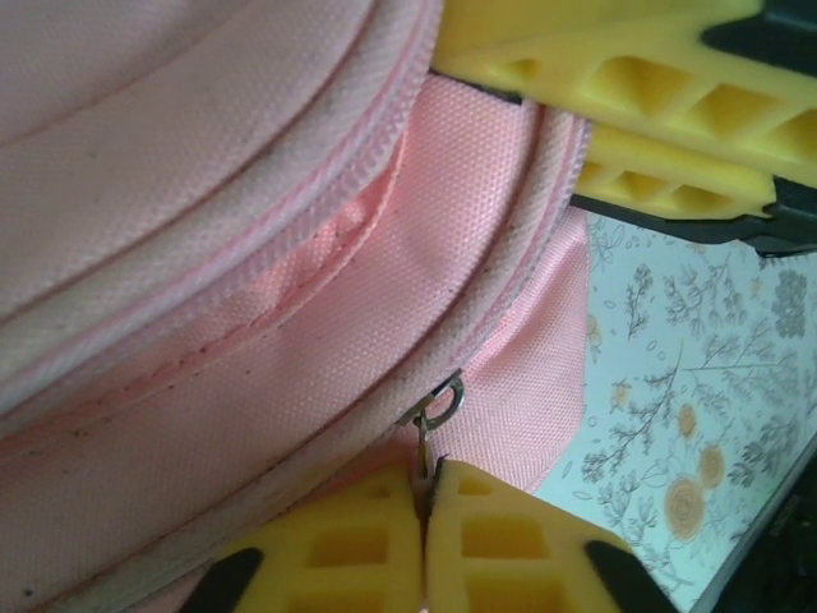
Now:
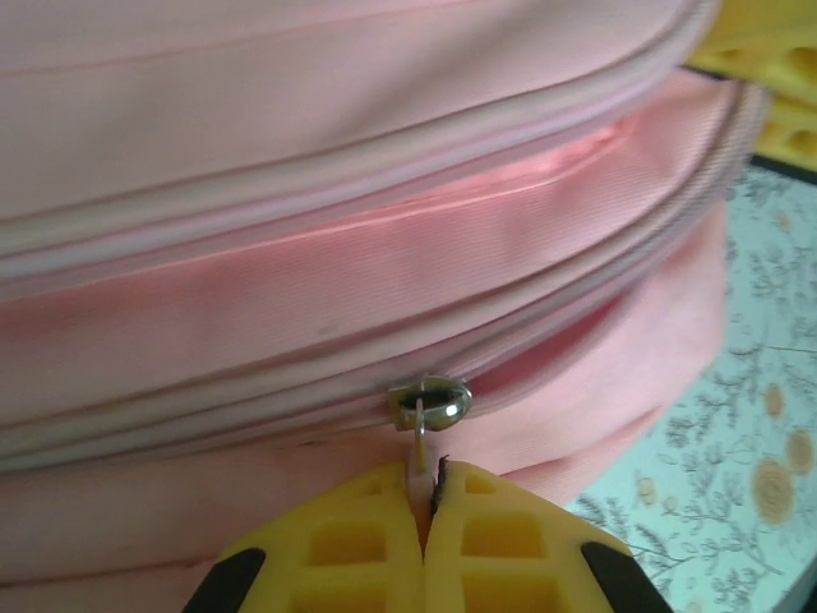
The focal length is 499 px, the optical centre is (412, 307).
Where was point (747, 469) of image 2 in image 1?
[661, 491]
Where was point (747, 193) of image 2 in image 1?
hidden
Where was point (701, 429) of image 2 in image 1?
[616, 461]
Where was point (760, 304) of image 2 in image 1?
[675, 328]
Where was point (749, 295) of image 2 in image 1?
[665, 321]
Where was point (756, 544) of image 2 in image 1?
[668, 561]
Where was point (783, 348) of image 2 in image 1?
[697, 368]
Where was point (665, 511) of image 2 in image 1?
hidden
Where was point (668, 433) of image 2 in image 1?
[584, 470]
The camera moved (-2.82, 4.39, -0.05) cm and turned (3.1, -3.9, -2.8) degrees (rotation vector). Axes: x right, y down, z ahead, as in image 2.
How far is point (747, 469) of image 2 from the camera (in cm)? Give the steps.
Match in image 1: (661, 491)
Lens distortion: small
With the camera's turn undone = (661, 491) rotated by (-3.1, 3.9, 2.8) degrees = (701, 544)
Disparity in y = 544 - 469 = 75 px
Pixels from centre = 544 - 307 = 237 px
Depth = (focal length * move down - pixels from centre * move ahead) / disparity = (499 * 4.39 - 237 * (-0.05)) / 75 = (2190.61 - (-11.85)) / 75 = 2202.46 / 75 = 29.4 cm
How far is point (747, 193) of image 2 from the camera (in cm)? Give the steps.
Match in image 1: hidden, so can't triangulate
Depth by eye: about 34.2 cm
